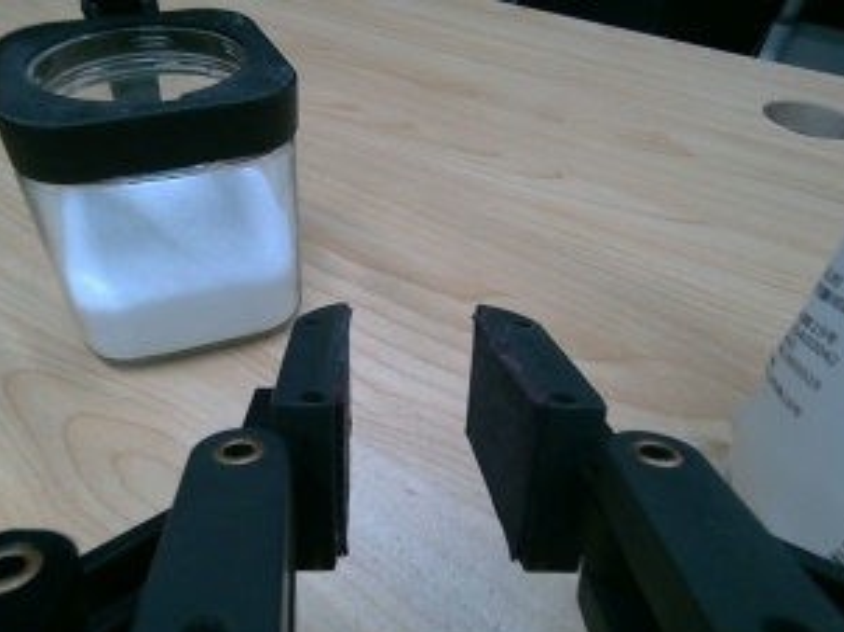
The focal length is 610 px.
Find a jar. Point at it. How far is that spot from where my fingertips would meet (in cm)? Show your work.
Where the fingertips would meet: pixel (410, 370), depth ≈ 11.2 cm
Jar: pixel (197, 281), depth ≈ 17.7 cm
Ahead = object depth - fingertip depth = 17.7 - 11.2 = 6.5 cm
Right of the fingertips ≈ -5.7 cm
Down from the fingertips ≈ -2.2 cm
Straight-line distance = sqrt(ahead^2 + right^2 + down^2) = sqrt(6.5^2 + (-5.7)^2 + (-2.2)^2) = 8.9 cm
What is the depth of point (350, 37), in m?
0.41
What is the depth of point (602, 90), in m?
0.36
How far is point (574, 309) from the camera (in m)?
0.22
